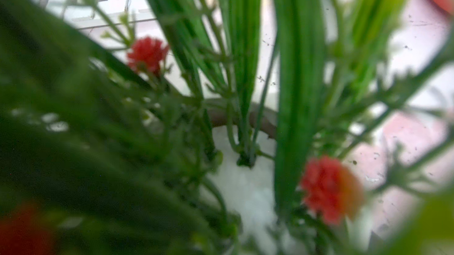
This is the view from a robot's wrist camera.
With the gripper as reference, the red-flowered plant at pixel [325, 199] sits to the right.
